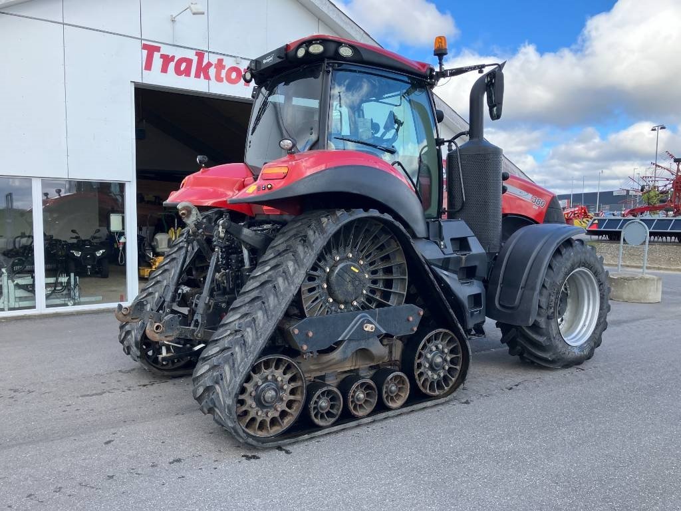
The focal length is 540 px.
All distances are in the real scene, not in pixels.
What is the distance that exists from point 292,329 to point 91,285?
7.06 m

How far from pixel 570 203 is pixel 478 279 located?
55636mm

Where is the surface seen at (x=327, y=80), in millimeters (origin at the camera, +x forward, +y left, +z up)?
(4109, 99, 1334)

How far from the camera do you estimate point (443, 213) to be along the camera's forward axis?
528 cm

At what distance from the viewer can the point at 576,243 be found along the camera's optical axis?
557cm

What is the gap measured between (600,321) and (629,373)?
2.05ft

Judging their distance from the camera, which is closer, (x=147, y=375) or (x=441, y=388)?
(x=441, y=388)

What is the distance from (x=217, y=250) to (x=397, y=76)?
6.96 feet

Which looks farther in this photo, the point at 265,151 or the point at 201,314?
the point at 265,151

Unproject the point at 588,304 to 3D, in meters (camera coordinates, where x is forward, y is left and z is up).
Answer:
(5.87, -2.71, -0.53)

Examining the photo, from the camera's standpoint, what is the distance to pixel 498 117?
16.1ft

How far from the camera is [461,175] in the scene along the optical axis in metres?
5.23

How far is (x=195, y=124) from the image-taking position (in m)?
17.4

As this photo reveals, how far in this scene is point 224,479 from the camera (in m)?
3.15

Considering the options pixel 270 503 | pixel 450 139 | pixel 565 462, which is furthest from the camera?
pixel 450 139

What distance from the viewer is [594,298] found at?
5836 mm

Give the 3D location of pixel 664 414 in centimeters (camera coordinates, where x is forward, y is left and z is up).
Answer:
(425, -256, -126)

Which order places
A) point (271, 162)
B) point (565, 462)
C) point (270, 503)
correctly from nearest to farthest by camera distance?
point (270, 503) < point (565, 462) < point (271, 162)

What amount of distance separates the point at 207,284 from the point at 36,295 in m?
6.03

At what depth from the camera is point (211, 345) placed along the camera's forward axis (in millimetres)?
3453

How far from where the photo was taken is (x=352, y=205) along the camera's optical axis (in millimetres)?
4168

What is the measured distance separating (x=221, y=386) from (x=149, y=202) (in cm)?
1562

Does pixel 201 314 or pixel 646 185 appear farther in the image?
pixel 646 185
